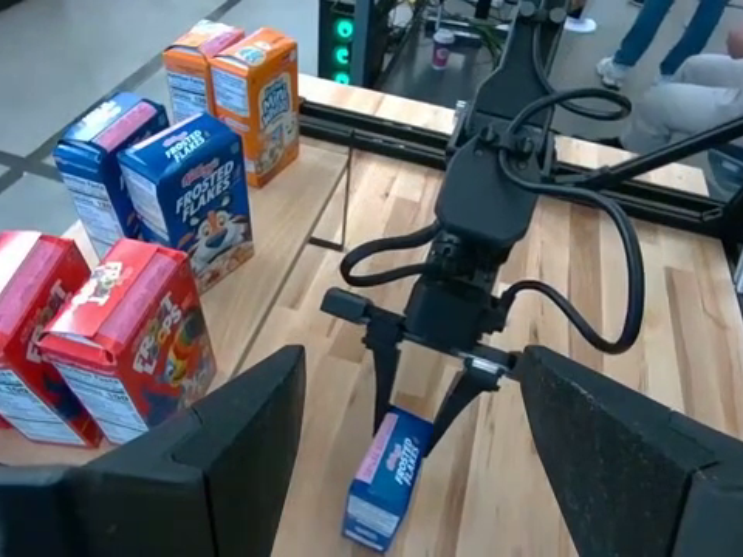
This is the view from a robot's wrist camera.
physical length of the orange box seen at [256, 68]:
134 millimetres
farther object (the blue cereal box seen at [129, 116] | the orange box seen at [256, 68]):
the orange box
